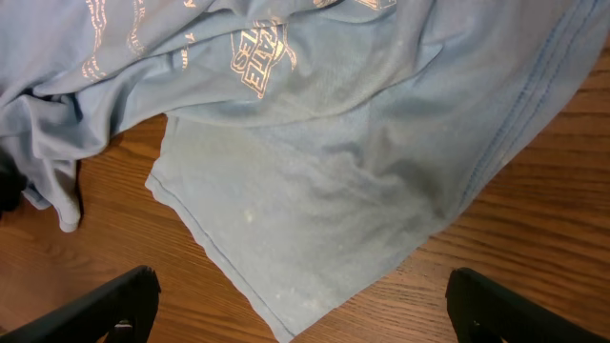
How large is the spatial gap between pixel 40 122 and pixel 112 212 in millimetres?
115

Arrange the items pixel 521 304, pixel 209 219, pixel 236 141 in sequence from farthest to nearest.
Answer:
pixel 209 219
pixel 236 141
pixel 521 304

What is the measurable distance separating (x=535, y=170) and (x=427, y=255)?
0.260 feet

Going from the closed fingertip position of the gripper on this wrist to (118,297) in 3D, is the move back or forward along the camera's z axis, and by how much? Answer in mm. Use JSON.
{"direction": "back", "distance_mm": 20}

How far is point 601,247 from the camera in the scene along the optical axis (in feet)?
0.517

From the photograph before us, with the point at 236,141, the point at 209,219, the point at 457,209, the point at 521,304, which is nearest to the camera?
the point at 521,304

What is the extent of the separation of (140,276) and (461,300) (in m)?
0.090

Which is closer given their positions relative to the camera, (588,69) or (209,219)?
(588,69)

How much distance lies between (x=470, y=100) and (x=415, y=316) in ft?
0.486

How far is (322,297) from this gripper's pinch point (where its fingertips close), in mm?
164

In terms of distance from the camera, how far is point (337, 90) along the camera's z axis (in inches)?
7.81

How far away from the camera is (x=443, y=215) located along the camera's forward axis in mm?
185

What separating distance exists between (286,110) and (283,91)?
13 millimetres

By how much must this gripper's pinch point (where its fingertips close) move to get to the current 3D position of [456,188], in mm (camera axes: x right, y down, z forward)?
(90, -24, 84)

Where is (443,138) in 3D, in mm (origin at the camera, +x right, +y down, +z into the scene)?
(82, -18, 178)

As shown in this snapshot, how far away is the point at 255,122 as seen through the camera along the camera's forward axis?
232 mm

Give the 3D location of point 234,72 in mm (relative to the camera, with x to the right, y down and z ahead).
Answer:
(-50, -72, 229)

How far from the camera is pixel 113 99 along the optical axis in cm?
28.7

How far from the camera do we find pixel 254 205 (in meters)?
0.252

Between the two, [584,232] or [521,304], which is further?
[584,232]

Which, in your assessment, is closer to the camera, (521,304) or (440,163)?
(521,304)

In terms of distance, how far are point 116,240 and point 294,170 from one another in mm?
260

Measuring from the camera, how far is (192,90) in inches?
9.92

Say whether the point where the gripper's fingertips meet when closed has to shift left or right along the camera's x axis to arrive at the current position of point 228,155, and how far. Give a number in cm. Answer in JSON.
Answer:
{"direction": "left", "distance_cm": 6.0}

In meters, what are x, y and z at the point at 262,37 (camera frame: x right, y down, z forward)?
(-0.027, -0.091, 0.212)

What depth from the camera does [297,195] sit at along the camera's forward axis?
0.231 meters

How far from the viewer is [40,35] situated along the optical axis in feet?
1.057
